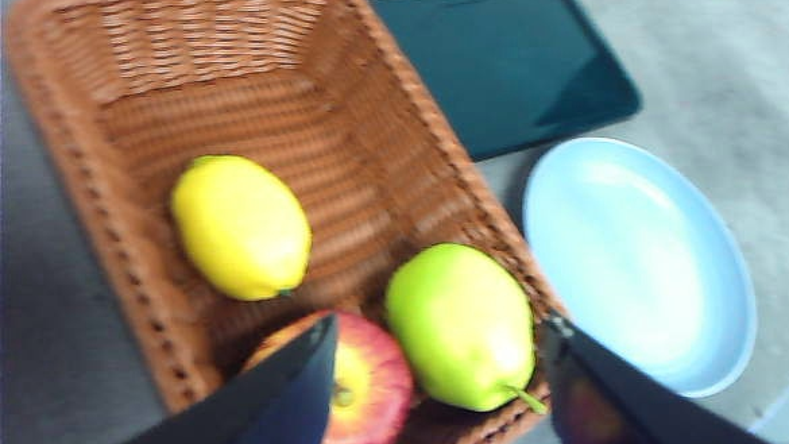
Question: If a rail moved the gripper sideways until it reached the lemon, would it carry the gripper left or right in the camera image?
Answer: left

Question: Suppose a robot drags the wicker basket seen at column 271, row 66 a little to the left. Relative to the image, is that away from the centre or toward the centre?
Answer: away from the centre

